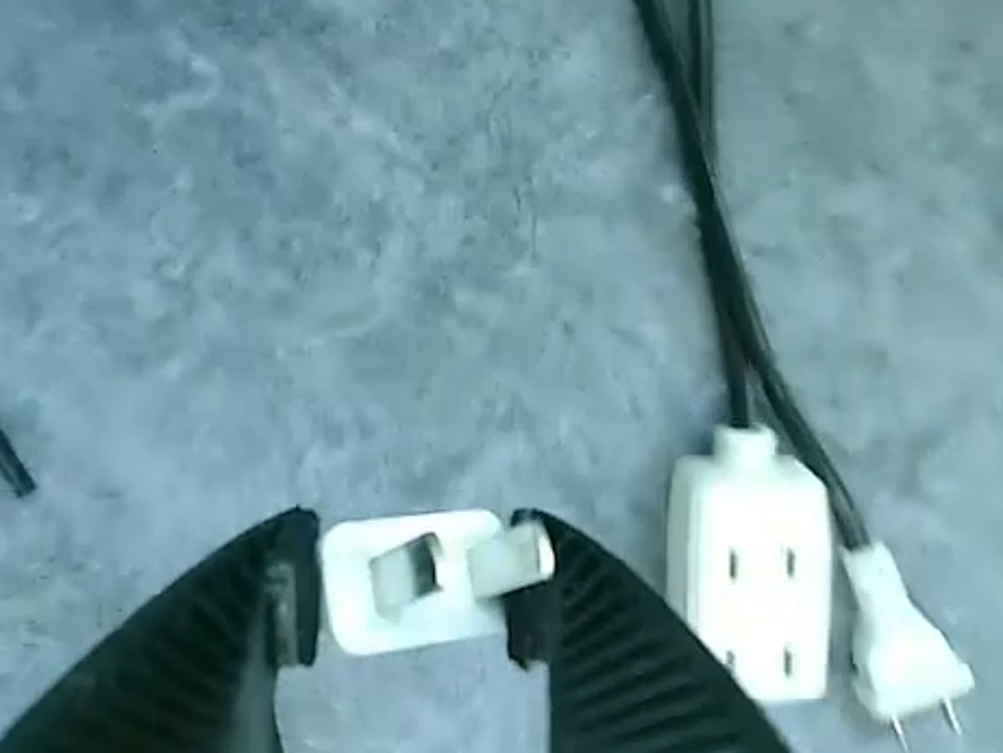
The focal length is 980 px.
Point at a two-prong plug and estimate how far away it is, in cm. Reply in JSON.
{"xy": [904, 645], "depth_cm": 21.7}
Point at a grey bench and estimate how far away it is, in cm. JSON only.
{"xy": [360, 155], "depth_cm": 19.3}
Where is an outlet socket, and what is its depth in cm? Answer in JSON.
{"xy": [747, 569], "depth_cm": 20.0}
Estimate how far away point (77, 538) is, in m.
0.210
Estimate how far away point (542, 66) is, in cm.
19.2
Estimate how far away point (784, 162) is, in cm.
19.9
